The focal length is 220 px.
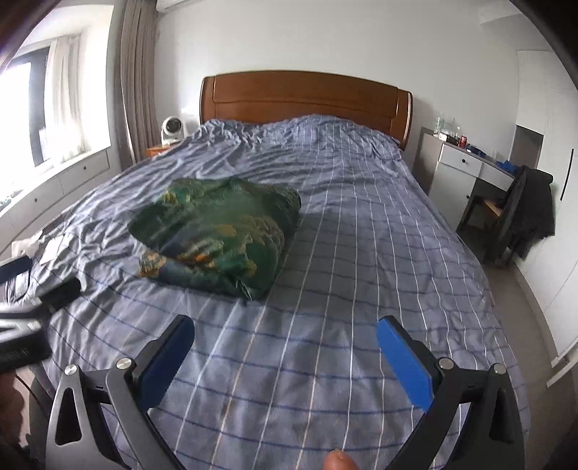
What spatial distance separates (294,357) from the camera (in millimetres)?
252

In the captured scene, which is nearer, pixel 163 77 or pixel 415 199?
pixel 415 199

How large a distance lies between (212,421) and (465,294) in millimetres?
508

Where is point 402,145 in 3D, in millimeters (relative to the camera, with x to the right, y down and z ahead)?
(1003, -890, 1525)

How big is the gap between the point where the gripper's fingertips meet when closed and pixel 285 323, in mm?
178

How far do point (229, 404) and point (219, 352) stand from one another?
7.1 cm

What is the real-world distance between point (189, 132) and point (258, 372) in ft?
7.960

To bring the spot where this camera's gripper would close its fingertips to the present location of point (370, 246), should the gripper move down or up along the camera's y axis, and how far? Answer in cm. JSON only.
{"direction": "up", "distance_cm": 4.6}

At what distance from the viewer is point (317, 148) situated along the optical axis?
1.258m

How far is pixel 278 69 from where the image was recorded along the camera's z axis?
1398 millimetres

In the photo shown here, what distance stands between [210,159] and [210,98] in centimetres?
113.8

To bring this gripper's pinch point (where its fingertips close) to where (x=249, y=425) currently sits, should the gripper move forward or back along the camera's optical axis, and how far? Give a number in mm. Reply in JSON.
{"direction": "forward", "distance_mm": 49}

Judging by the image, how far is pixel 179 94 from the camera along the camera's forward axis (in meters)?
1.711

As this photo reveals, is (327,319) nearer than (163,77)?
Yes

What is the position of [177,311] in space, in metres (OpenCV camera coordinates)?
(-0.158, 0.090, 0.292)

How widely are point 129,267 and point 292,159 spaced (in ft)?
3.100

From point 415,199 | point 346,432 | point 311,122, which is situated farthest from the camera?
point 311,122

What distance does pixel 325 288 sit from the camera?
35.2 centimetres

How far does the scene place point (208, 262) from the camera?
29.9cm

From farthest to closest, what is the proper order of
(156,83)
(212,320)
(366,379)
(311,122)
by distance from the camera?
1. (156,83)
2. (311,122)
3. (212,320)
4. (366,379)

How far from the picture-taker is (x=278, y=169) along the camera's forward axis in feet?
2.964

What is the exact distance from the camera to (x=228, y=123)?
4.897 feet

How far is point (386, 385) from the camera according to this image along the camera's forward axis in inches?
8.34

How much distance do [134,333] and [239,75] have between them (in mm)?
2037

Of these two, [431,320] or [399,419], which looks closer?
[399,419]

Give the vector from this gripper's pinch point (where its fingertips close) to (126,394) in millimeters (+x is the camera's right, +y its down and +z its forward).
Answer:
(-51, 9, -84)

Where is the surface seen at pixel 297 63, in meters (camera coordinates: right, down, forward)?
(0.112, -1.605, 1.396)
